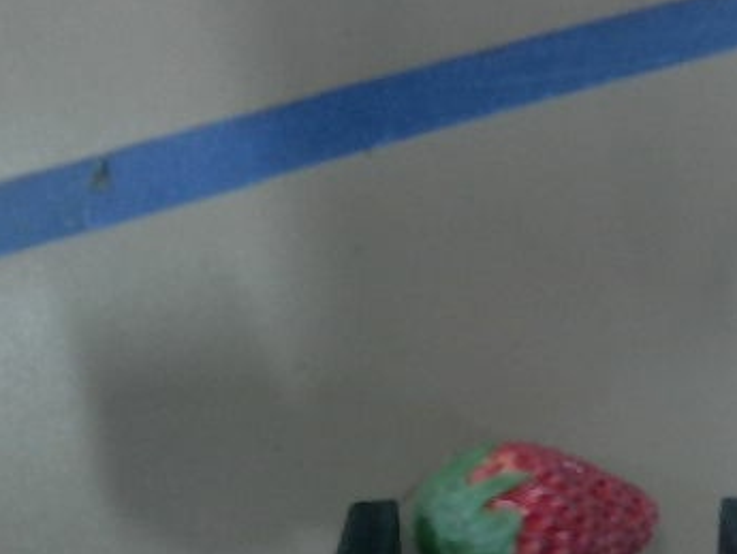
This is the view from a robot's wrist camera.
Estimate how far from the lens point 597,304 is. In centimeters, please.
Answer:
16.4 centimeters from the camera.
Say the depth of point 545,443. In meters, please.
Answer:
Maybe 0.167 meters.
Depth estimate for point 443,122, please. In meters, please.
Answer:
Somewhere near 0.154 meters.
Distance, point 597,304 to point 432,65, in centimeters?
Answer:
I get 4.8 centimeters.
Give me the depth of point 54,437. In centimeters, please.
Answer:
It's 15.2 centimeters away.
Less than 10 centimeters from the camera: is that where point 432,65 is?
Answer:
no
